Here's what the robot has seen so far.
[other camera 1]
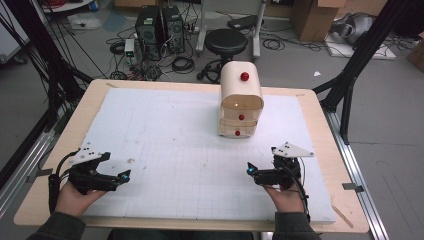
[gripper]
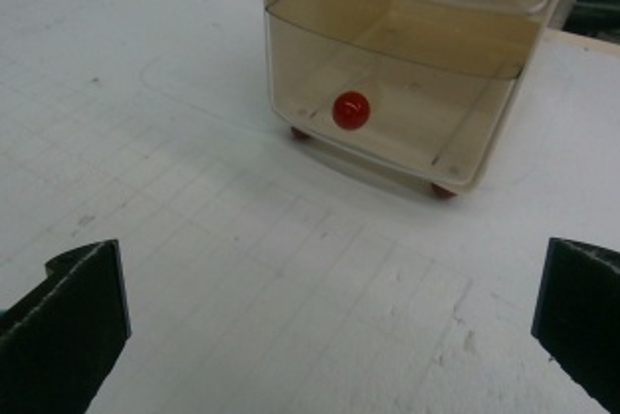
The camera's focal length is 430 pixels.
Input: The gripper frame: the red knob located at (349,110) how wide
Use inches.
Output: 0.6 in
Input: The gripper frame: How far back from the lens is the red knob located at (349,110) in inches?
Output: 7.6 in
